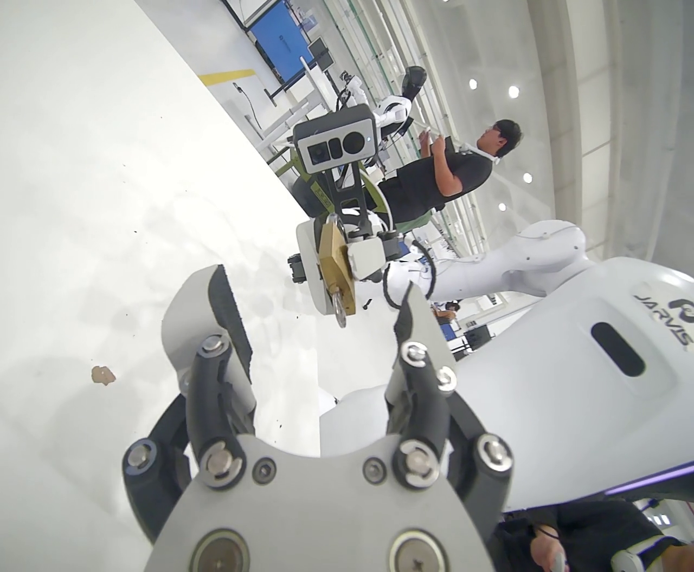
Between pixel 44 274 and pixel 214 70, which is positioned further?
pixel 214 70

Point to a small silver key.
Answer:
(339,312)

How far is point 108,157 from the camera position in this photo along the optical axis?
231 mm

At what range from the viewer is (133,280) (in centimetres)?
20.3

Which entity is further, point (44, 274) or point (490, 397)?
point (490, 397)

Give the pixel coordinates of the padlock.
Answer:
(333, 260)

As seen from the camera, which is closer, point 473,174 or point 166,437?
point 166,437

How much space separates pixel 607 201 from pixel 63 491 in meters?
6.153

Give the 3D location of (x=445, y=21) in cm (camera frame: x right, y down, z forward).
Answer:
(186.1, -425.3, 377.6)

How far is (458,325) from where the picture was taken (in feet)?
17.461

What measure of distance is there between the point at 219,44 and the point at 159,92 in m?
3.940

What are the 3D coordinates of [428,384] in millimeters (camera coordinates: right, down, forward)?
(31, 30, 80)

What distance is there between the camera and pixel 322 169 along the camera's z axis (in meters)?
0.223

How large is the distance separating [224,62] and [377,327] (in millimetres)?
3689

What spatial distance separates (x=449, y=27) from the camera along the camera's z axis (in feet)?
12.434

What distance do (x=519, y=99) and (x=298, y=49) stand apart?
12.104ft

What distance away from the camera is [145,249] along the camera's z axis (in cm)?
22.6

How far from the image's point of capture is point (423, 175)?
71.47 inches

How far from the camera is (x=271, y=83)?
166.09 inches
